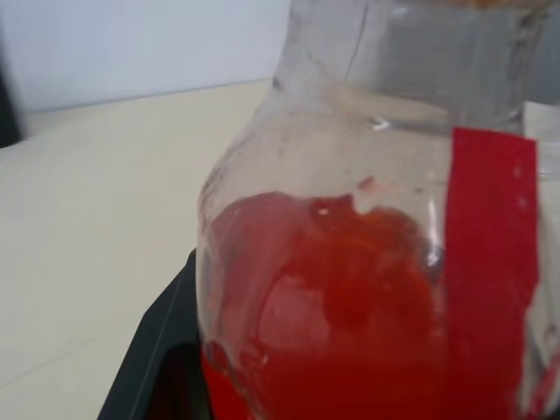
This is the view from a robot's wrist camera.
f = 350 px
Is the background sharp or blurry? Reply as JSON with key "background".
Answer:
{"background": "blurry"}
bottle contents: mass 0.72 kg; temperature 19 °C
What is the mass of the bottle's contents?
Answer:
0.72 kg
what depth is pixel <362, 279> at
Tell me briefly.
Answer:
About 10.5 cm.
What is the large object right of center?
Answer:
It is a clear bottle with something red inside and a red strip on its side.
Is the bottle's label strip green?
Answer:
No, the strip on it is red.
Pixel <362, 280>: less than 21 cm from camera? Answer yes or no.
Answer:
Yes.
